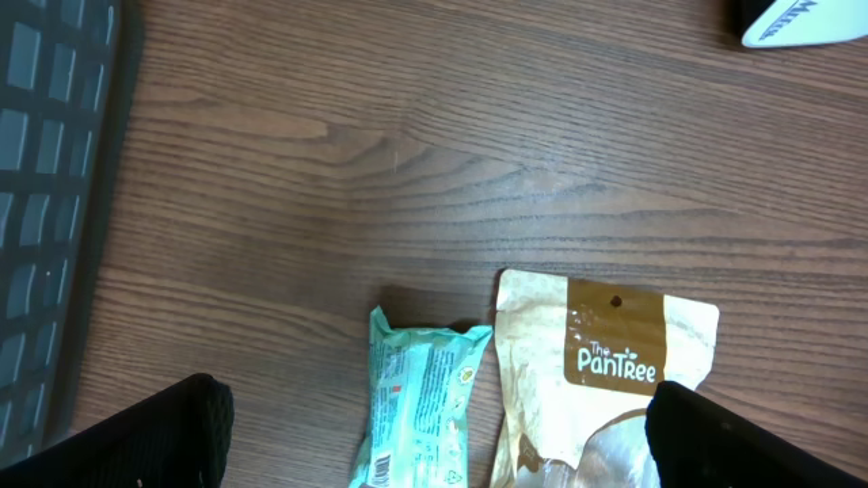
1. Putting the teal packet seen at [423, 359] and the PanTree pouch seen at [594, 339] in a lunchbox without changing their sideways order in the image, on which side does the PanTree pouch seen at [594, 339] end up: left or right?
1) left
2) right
2
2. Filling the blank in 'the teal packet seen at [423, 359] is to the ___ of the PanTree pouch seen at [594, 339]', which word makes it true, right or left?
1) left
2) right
1
